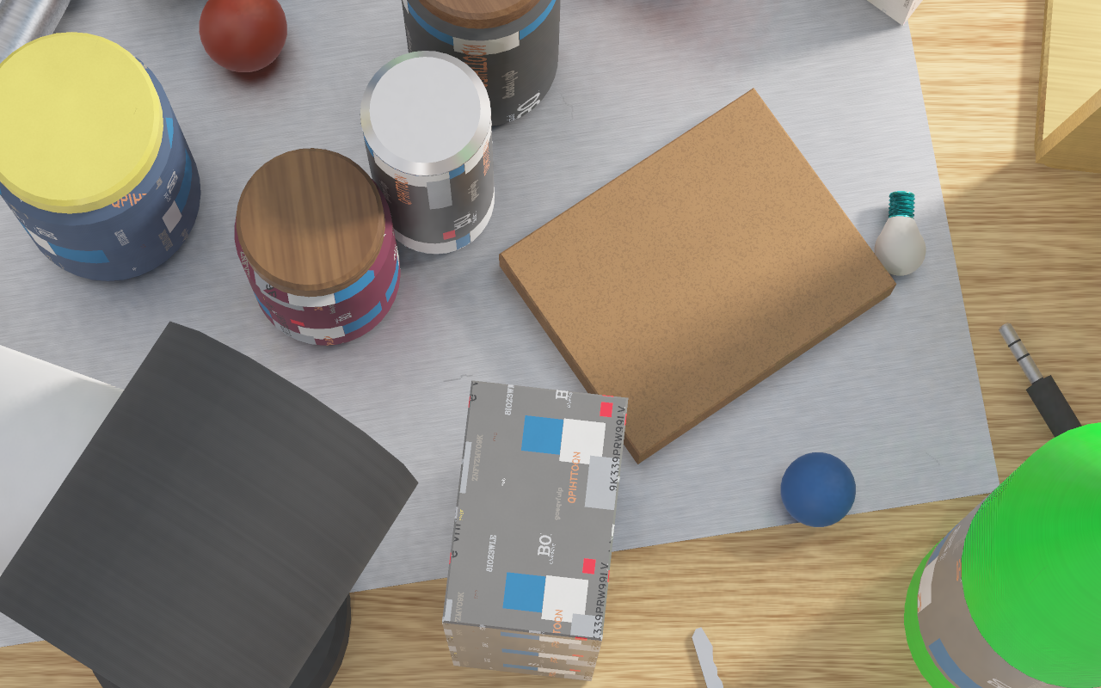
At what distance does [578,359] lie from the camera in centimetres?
115.0

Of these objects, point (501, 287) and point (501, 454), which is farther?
point (501, 287)

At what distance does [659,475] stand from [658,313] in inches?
2.84

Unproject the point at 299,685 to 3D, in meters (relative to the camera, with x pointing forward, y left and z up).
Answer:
(1.105, 0.106, -0.145)

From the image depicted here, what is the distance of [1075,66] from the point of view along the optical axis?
1.19 metres

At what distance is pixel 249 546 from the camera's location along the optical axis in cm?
71.2

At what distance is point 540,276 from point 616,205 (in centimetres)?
4.7

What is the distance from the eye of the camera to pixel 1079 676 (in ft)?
3.12

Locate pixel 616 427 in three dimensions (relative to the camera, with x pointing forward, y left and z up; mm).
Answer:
(998, -25, -32)

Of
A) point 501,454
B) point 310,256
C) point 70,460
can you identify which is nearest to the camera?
point 70,460

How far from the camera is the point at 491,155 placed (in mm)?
1106

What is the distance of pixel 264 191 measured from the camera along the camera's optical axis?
42.73 inches

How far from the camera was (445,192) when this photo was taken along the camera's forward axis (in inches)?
42.68

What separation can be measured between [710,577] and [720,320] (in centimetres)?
11.4

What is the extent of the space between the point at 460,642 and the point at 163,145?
241mm

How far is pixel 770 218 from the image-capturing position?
45.86 inches

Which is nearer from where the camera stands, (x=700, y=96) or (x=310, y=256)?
(x=310, y=256)
